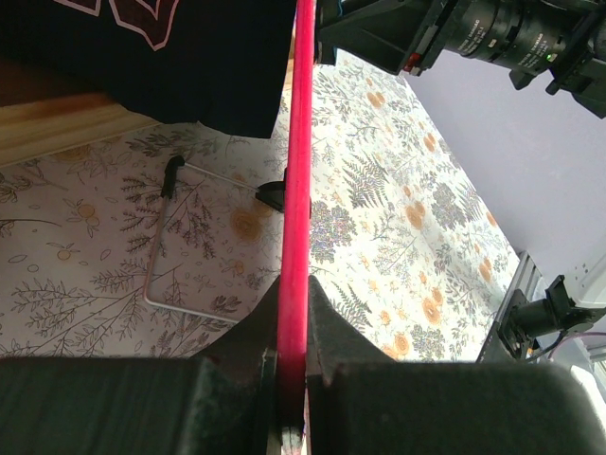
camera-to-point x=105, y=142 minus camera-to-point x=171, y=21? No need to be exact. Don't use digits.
six centimetres
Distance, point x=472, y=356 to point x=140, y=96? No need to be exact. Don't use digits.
fifty-seven centimetres
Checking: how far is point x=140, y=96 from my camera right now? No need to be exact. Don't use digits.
thirty-three centimetres
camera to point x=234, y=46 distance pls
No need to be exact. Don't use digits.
thirty-two centimetres
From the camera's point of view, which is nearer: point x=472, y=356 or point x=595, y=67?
point x=595, y=67
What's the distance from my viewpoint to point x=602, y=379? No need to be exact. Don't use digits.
ninety-six centimetres
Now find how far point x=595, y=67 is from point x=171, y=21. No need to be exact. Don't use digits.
thirty-five centimetres
